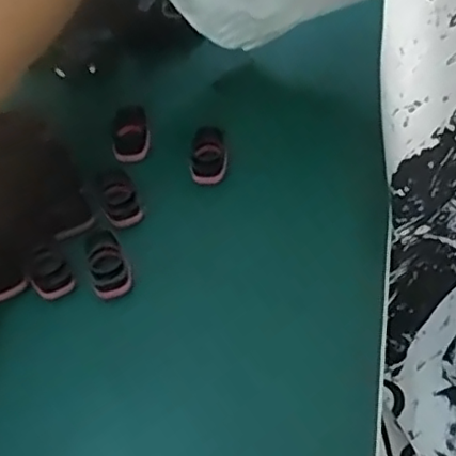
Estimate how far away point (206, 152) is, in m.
0.346
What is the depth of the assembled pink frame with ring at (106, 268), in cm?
30.6
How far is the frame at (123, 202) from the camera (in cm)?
33.1
